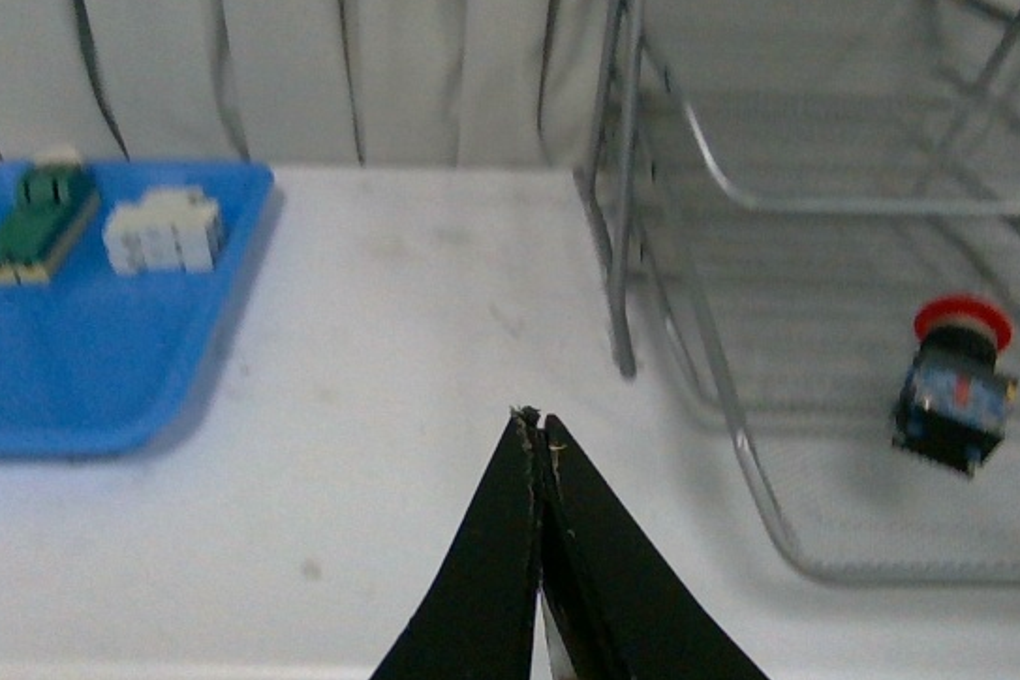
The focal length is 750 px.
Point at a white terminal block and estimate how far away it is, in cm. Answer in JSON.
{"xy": [164, 228], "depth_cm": 53.7}
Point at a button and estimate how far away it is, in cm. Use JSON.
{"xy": [957, 389], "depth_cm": 29.9}
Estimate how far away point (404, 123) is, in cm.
69.3
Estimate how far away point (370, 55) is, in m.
0.647
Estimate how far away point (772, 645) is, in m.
0.334
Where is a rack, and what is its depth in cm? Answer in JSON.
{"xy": [622, 170], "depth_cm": 47.8}
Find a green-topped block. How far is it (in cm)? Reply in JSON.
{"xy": [38, 220], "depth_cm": 55.9}
